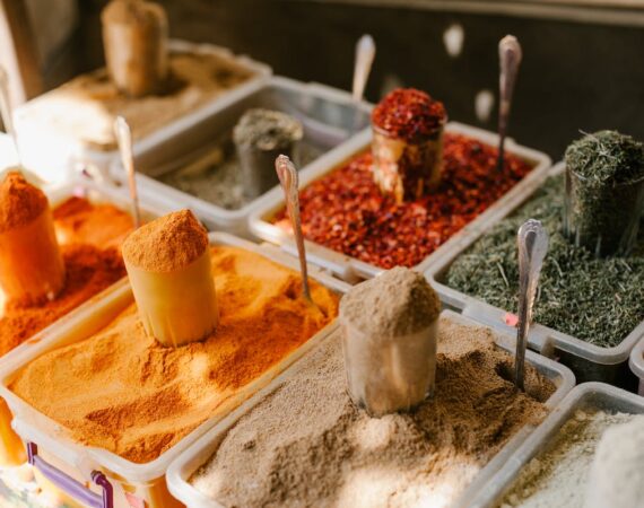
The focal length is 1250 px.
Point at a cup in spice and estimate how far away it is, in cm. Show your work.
Position in the image: (390, 341)
Edge pixels: (385, 413), (396, 268)
Apparent size = √((396 - 385)² + (413 - 268)²) = 145 px
True size ≈ 10.8 cm
Distance = focal length × true size / apparent size = 1250 × 10.8 / 145 = 93.1 cm
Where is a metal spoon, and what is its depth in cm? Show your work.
Position in the image: (529, 285)
Edge pixels: (520, 388), (533, 219)
Apparent size = √((533 - 520)² + (388 - 219)²) = 169 px
True size ≈ 12.9 cm
Distance = focal length × true size / apparent size = 1250 × 12.9 / 169 = 95.4 cm
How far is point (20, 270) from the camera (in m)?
1.13
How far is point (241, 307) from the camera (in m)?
1.11
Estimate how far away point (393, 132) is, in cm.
122.3
